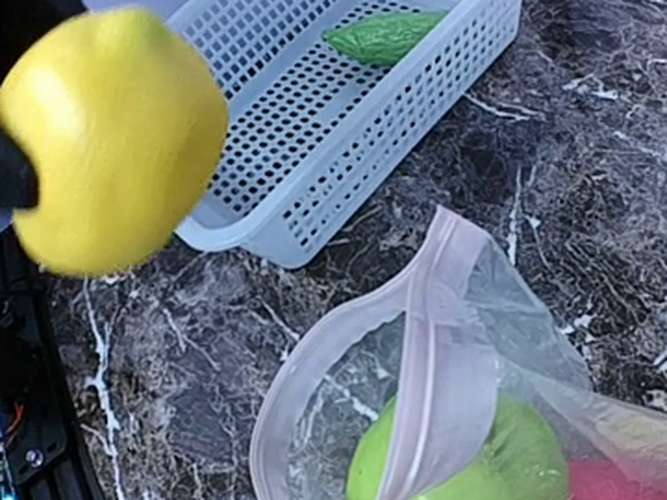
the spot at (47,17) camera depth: 7.4 inches
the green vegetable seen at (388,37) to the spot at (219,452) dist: 13.4 inches
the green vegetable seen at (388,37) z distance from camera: 19.5 inches
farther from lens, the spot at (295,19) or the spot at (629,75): the spot at (295,19)
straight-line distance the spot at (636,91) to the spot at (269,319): 12.4 inches
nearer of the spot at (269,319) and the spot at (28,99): the spot at (28,99)
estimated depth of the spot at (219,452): 15.9 inches
